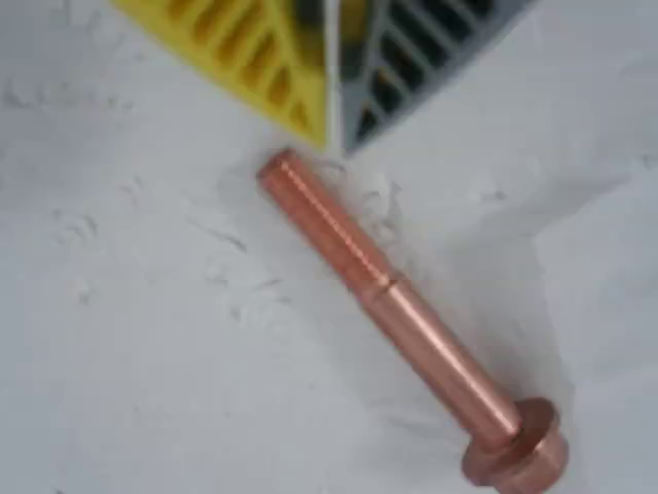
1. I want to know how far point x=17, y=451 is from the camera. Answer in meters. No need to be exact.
0.16
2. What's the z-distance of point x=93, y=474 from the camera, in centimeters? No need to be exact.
16
